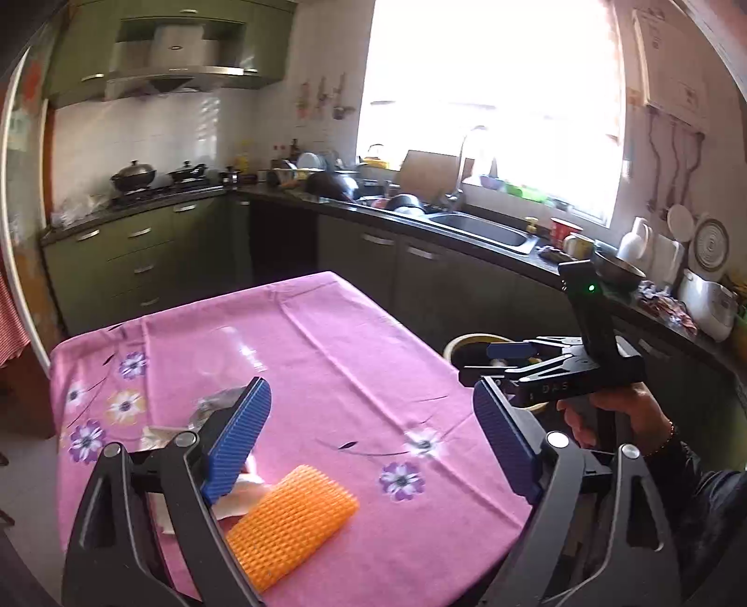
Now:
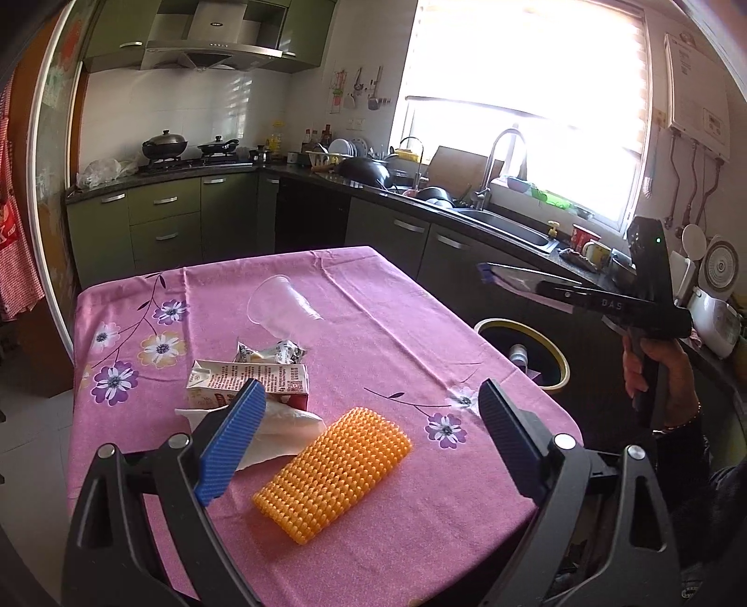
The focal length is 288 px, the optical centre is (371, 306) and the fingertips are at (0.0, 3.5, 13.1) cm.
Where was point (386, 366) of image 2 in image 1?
[339, 413]
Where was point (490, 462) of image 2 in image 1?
[448, 513]
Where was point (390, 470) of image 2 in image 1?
[335, 530]
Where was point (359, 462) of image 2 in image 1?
[300, 525]
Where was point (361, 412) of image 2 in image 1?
[304, 471]
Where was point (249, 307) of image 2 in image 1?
[203, 356]
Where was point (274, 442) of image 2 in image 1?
[224, 502]
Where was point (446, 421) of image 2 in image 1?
[402, 471]
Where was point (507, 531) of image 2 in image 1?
[467, 584]
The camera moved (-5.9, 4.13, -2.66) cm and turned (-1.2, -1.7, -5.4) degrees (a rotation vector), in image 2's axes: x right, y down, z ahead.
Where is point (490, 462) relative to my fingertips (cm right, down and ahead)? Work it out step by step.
Same point in image 1: (448, 513)
Lens distortion: too large to triangulate
Estimated depth ≈ 24.8 cm
Right of the camera ≈ 12.4 cm
Down from the camera ≈ 16.2 cm
Offset = (right, down, depth) − fingertips = (12.4, 16.2, 24.8) − (0.0, 3.5, 13.1) = (12.4, 12.7, 11.7) cm
Between the fingers? no
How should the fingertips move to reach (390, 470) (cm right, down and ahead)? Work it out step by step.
Same point in image 1: (335, 530)
Lens distortion: too large to triangulate
Estimated depth ≈ 21.7 cm
Right of the camera ≈ 1.6 cm
Down from the camera ≈ 14.1 cm
Offset = (right, down, depth) − fingertips = (1.6, 14.1, 21.7) − (0.0, 3.5, 13.1) = (1.6, 10.6, 8.6) cm
Between the fingers? no
